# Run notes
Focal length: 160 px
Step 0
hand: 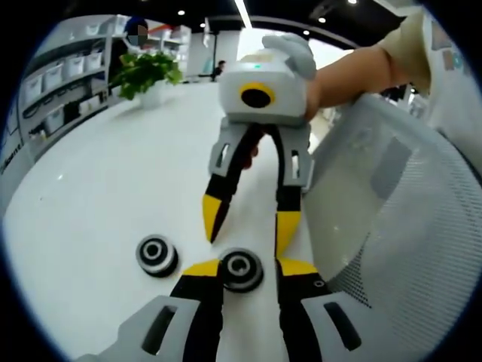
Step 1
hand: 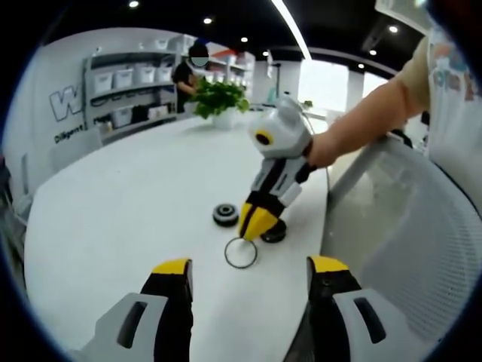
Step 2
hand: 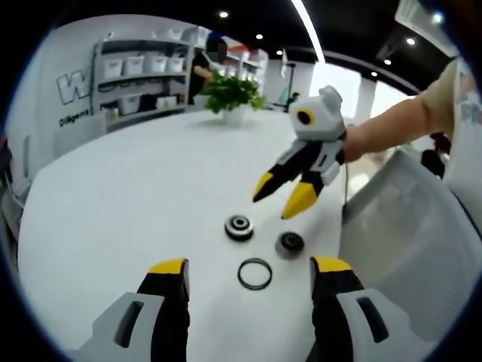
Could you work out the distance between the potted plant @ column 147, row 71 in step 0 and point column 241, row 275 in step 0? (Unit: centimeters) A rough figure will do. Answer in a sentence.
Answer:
The vector from the potted plant @ column 147, row 71 in step 0 to point column 241, row 275 in step 0 has a length of 78 cm.
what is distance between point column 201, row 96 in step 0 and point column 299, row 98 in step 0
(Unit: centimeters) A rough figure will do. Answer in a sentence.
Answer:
As the crow flies, point column 201, row 96 in step 0 to point column 299, row 98 in step 0 is 86 cm.
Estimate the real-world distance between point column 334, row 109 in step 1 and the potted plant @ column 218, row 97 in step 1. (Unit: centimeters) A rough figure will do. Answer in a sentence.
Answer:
A straight line from point column 334, row 109 in step 1 to the potted plant @ column 218, row 97 in step 1 would be 462 cm long.
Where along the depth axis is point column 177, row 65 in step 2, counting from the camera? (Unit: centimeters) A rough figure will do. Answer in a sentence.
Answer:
Point column 177, row 65 in step 2 appears at a camera distance of 167 cm.
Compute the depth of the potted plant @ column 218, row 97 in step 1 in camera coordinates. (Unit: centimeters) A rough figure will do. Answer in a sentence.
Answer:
The camera is separated from the potted plant @ column 218, row 97 in step 1 by 76 cm.
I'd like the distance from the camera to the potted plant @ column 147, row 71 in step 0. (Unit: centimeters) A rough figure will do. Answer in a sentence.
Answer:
The camera is separated from the potted plant @ column 147, row 71 in step 0 by 46 cm.
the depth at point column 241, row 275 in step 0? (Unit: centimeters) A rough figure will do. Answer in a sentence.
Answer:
The picture puts point column 241, row 275 in step 0 at a depth of 12 cm.
